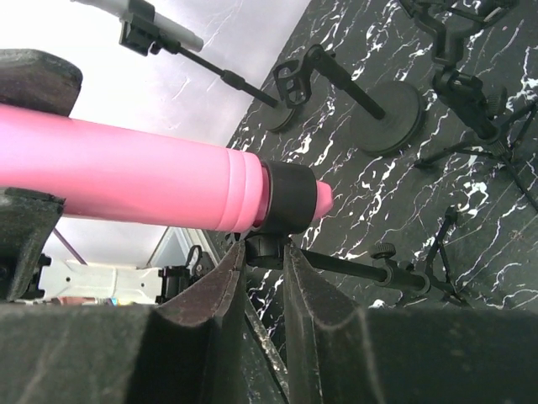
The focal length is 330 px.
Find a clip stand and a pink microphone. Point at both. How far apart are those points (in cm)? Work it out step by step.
Clip stand: at (140, 37), depth ≈ 48.4 cm
Pink microphone: at (118, 174), depth ≈ 10.0 cm
Offset across the image ≈ 28.0 cm
Depth offset = 48.4 − 10.0 = 38.4 cm
Distance = √(offset across the image² + depth offset²) = √(28.0² + 38.4²) = 47.5 cm
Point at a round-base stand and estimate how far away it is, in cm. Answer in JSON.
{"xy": [383, 136], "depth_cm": 47.5}
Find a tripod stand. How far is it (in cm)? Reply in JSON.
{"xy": [458, 90], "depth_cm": 23.1}
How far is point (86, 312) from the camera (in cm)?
3.4
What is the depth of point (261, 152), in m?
0.709
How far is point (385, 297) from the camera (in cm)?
43.6
